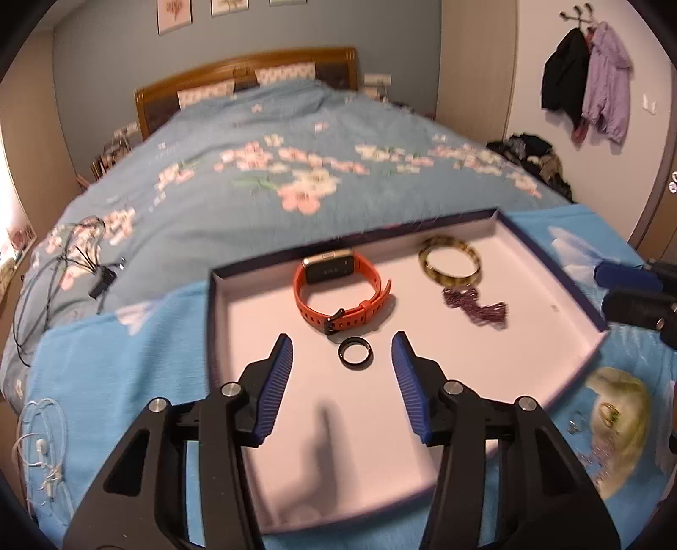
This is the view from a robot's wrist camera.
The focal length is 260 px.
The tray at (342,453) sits 0.121 m from the camera.
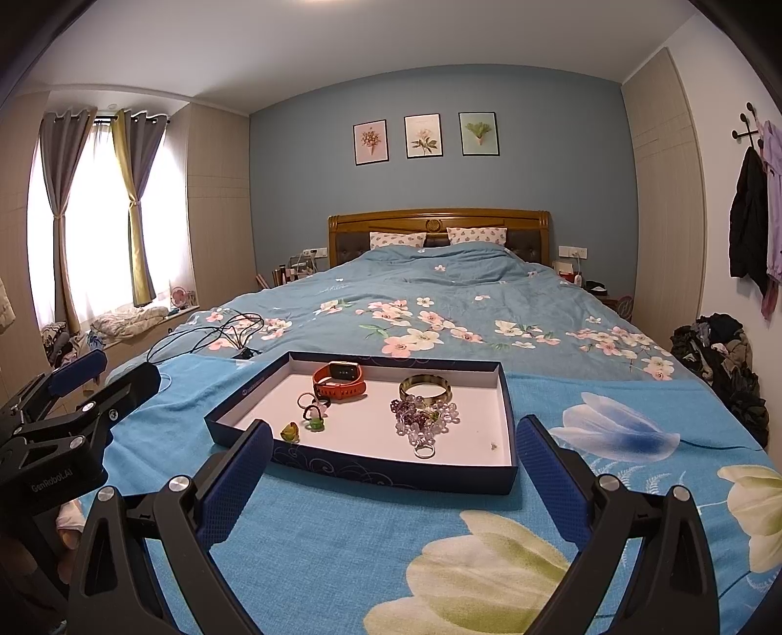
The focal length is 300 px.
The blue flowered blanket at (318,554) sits 0.160 m from the camera.
